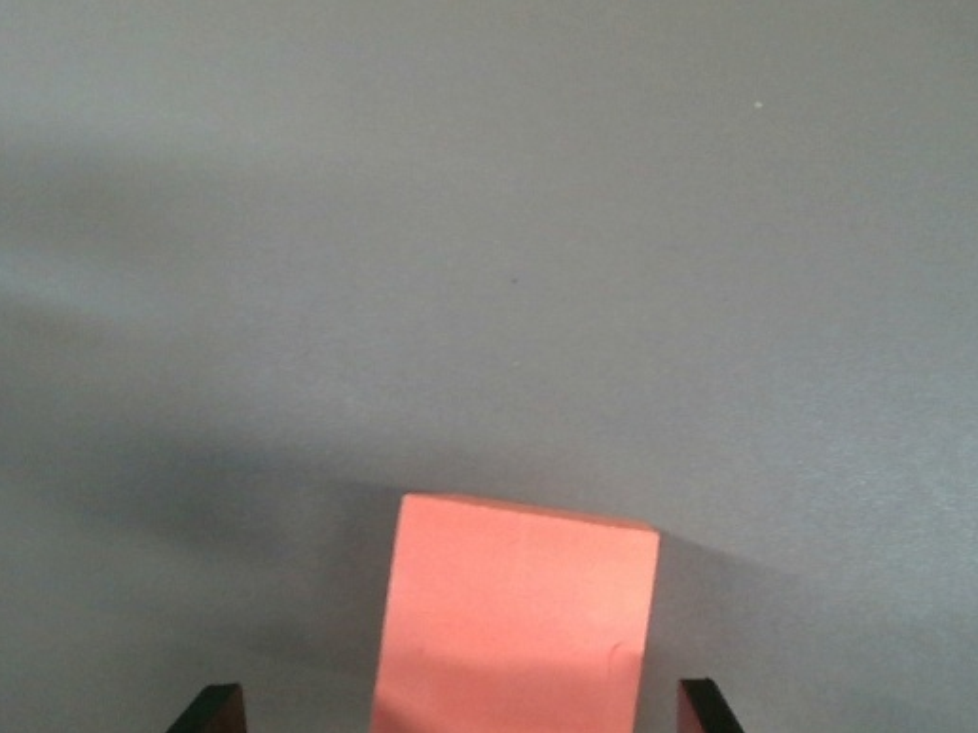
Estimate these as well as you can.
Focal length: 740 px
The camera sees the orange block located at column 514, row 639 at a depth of 16.2 centimetres.
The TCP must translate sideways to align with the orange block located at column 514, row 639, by 1.1 centimetres right.
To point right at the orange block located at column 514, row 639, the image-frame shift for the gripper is up.
